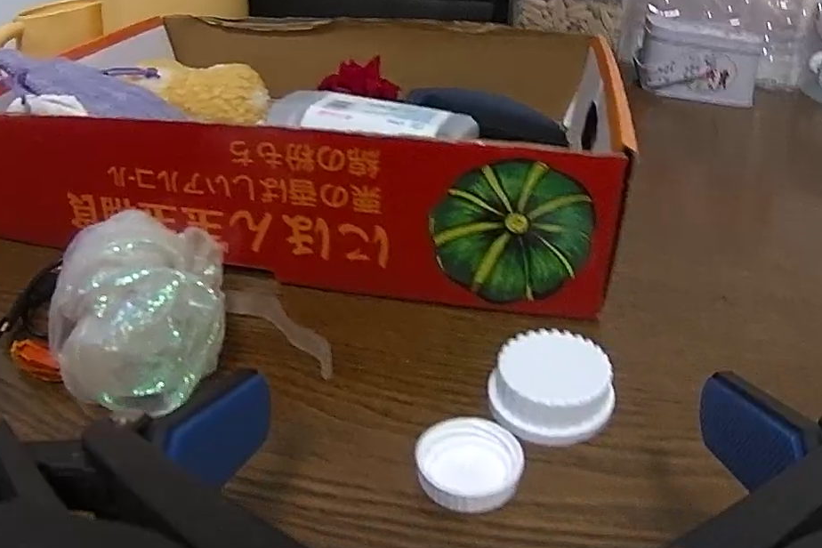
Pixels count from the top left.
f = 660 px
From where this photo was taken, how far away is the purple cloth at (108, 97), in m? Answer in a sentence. The purple cloth at (108, 97) sits 0.297 m from the camera.
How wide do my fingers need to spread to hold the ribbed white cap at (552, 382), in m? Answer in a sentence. The estimated width of the ribbed white cap at (552, 382) is 0.039 m.
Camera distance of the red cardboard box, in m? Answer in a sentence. From the viewpoint of this photo, the red cardboard box is 0.237 m away.
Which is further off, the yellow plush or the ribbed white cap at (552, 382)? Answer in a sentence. As for the yellow plush and the ribbed white cap at (552, 382), the farther away is the yellow plush.
